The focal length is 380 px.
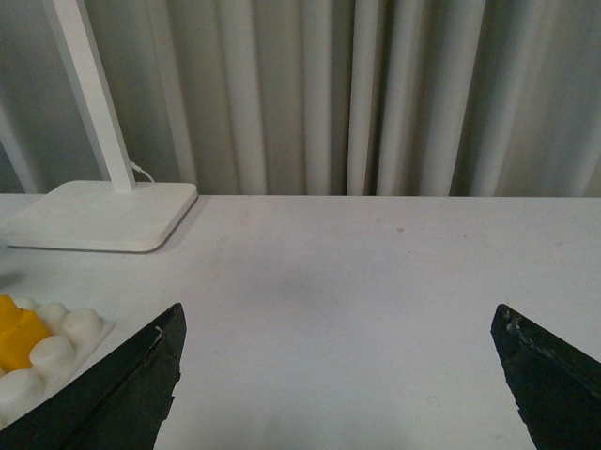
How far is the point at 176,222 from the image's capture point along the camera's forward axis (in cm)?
47.7

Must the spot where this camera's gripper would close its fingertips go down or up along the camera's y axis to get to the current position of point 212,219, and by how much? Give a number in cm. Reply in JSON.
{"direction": "up", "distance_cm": 3.6}

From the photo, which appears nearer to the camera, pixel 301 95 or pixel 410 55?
pixel 410 55

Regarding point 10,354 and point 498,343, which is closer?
point 498,343

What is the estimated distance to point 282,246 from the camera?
445 millimetres

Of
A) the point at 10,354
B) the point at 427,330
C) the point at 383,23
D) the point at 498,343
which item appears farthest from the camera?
the point at 383,23

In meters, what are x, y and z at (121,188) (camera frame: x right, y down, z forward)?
(-0.262, -0.060, 0.543)

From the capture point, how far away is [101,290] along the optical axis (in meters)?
0.38

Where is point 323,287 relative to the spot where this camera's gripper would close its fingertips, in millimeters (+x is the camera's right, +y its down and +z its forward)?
(15, 36, 278)

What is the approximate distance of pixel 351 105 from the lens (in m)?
0.50

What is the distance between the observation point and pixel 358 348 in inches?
12.24

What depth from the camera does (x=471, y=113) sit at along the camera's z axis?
0.52 meters

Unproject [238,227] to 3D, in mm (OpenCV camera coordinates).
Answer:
(-81, -3, 486)

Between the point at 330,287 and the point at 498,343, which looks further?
the point at 330,287

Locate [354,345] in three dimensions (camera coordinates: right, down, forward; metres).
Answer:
(0.045, 0.097, 0.313)

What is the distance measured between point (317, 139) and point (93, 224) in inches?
12.59

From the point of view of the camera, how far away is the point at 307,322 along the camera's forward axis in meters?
0.34

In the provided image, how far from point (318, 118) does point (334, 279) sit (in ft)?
0.81

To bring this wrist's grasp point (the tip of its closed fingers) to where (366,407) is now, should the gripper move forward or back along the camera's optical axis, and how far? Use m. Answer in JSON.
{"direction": "forward", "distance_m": 0.164}

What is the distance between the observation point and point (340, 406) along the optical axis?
0.27 metres

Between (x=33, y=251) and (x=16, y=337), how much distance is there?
8.71 inches

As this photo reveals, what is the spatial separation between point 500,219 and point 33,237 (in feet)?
1.92

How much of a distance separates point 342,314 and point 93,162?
0.49 metres

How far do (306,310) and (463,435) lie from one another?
159 mm

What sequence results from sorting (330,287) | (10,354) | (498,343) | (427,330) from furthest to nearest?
1. (330,287)
2. (427,330)
3. (10,354)
4. (498,343)

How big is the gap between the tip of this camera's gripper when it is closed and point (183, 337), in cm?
4.0

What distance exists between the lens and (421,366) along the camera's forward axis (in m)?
0.29
